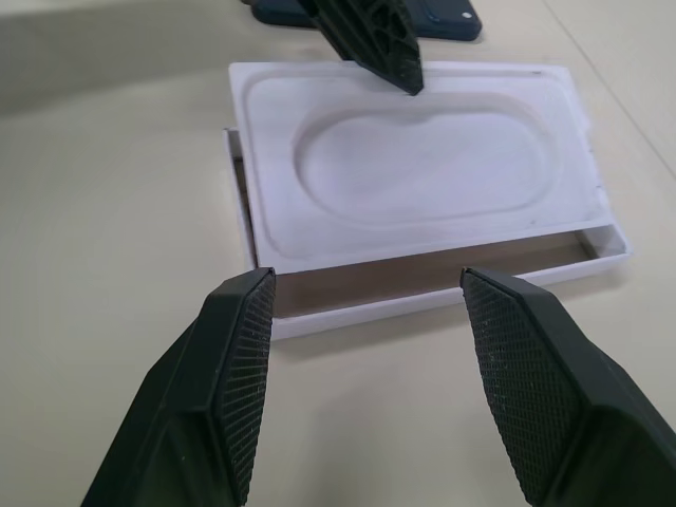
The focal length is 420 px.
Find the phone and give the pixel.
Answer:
(448,14)

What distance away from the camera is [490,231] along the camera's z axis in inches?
6.82

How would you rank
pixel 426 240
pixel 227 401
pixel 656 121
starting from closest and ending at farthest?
pixel 227 401
pixel 426 240
pixel 656 121

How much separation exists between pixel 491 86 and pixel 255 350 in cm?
18.0

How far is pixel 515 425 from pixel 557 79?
0.663 feet

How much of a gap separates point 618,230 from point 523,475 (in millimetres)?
184

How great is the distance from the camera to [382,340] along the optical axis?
0.162 metres

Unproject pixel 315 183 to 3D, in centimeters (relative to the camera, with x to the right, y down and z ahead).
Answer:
(-0.7, -2.8, 16.5)

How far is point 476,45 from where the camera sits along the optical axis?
304 mm

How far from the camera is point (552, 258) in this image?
0.677 ft

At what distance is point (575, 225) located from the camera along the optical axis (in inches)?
7.35

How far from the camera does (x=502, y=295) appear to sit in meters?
0.079

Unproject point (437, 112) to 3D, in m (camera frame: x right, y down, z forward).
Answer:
(0.048, -0.065, 0.191)

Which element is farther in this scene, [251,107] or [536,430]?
[251,107]

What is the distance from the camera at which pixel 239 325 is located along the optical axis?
6.9cm

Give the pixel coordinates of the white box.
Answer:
(423, 303)

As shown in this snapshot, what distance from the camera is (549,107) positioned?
205 millimetres

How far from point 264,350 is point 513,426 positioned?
0.048 meters

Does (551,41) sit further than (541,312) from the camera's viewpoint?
Yes
